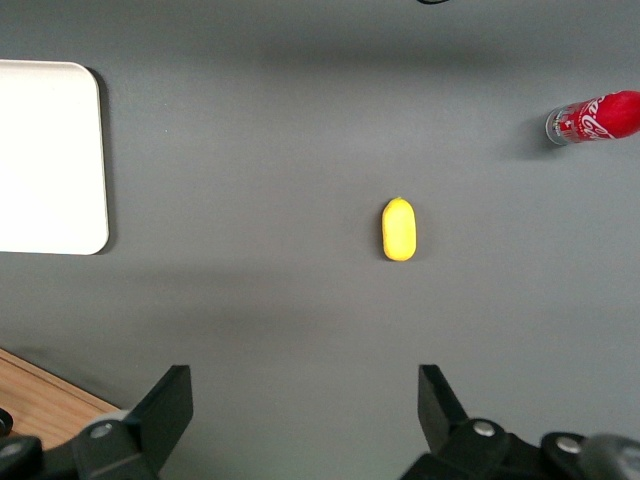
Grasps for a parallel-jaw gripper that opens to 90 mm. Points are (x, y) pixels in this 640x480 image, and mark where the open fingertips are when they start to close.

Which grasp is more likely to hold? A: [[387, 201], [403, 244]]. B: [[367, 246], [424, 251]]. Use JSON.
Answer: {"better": "B", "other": "finger_hits_object"}

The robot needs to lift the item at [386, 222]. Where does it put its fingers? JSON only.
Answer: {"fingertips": [[373, 229], [419, 227]]}

